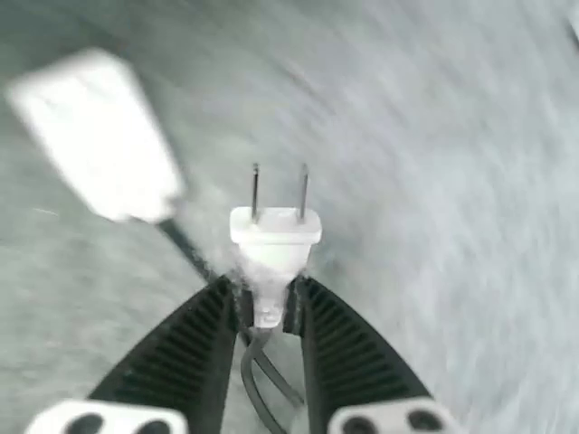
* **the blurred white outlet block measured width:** 0.040 m
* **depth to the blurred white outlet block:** 0.145 m
